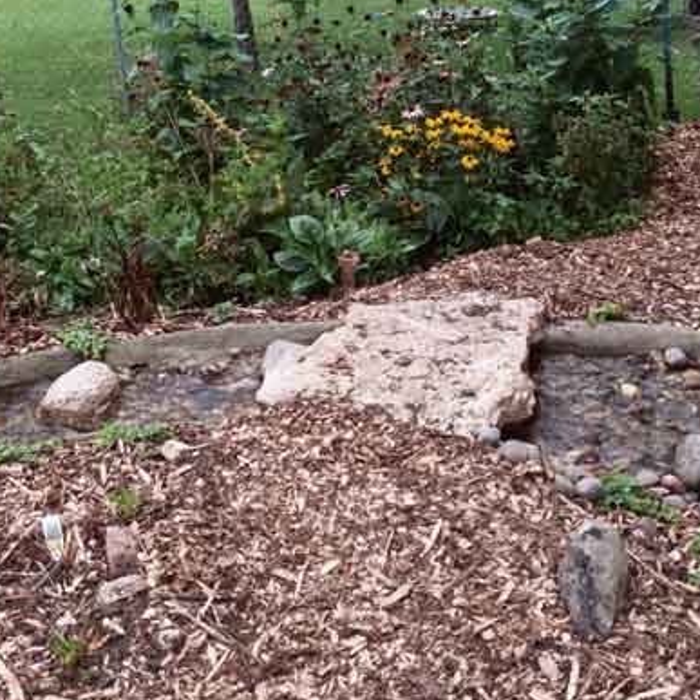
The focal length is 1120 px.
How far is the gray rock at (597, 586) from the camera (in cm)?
266.4
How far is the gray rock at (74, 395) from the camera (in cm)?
381.6
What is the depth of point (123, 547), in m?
2.82
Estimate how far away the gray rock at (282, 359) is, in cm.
408.8
